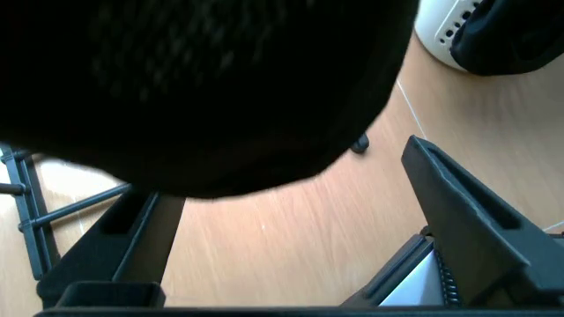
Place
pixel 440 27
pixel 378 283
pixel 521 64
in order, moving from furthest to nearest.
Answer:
pixel 440 27 > pixel 521 64 > pixel 378 283

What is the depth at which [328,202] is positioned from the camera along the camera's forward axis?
2.175 feet

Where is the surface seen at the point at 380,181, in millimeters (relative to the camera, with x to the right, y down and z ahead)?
(238, 51, 676)

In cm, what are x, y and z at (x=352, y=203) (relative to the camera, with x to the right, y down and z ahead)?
(16.9, 10.1, 66.4)

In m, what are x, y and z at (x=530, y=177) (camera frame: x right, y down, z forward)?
(0.609, 0.041, 0.690)

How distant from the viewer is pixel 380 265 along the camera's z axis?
0.642 metres

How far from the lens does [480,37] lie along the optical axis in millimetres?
509

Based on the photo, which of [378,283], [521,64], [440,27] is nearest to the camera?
[378,283]

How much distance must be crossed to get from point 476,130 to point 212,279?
72.0 centimetres

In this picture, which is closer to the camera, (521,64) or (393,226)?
(521,64)

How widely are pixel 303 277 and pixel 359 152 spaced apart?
1.024 feet

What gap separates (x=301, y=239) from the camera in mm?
646

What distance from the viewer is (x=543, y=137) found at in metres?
0.709

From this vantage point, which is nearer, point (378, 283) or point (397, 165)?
point (378, 283)

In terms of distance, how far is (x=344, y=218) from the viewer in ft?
2.157

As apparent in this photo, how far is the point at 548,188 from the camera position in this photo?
2.249 feet

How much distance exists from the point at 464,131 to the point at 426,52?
0.742 feet

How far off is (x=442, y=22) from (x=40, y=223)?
98.4cm

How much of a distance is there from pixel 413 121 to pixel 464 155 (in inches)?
5.82

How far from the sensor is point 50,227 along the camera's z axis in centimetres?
64.5

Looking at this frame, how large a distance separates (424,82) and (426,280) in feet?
1.705

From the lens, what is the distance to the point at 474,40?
1.706ft

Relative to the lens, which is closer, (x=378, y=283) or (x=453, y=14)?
(x=378, y=283)
